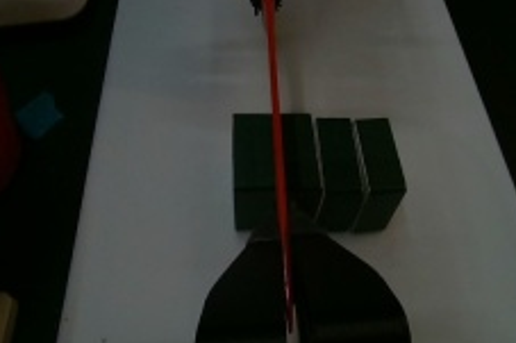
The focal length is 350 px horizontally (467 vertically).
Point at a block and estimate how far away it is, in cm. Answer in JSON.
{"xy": [385, 185], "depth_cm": 17.8}
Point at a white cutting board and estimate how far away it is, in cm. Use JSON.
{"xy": [462, 257], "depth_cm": 20.5}
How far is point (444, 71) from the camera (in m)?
0.269
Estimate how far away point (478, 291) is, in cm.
19.7
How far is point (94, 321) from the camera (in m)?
0.179
